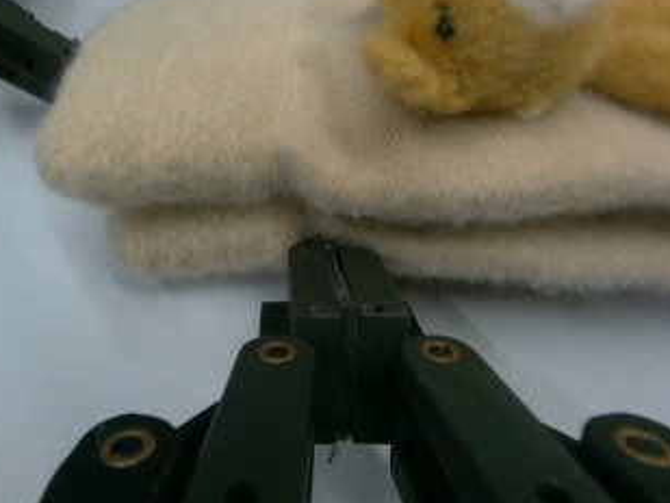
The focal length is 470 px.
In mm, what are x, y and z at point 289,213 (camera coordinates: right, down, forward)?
(-10, -8, 97)

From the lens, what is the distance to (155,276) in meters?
0.11

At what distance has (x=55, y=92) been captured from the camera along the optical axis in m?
0.14

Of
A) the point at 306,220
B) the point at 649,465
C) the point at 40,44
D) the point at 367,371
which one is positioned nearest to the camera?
the point at 649,465

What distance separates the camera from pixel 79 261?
0.425 ft

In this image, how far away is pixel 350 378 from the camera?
0.253ft

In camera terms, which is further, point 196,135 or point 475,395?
point 196,135

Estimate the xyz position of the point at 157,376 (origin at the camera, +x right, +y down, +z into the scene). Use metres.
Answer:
(-0.041, 0.029, 0.106)

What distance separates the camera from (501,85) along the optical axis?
0.327ft

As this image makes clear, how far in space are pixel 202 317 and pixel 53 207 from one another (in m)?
0.07

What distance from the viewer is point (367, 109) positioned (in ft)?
0.35

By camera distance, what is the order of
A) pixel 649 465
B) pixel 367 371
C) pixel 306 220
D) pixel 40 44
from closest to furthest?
pixel 649 465
pixel 367 371
pixel 306 220
pixel 40 44

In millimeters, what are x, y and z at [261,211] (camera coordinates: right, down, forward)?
(-15, -8, 97)

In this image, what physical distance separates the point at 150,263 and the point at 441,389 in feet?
0.23

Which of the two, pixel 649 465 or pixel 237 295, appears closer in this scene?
pixel 649 465

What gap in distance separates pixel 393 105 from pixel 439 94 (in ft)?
0.04

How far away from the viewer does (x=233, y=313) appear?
0.10 meters

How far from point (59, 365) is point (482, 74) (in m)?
0.12

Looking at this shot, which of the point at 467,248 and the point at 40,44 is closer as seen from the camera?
the point at 467,248

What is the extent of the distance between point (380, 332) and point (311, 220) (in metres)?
0.03

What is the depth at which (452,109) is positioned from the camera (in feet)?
0.33

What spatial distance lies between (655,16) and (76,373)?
159 millimetres

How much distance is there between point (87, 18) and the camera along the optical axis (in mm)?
177
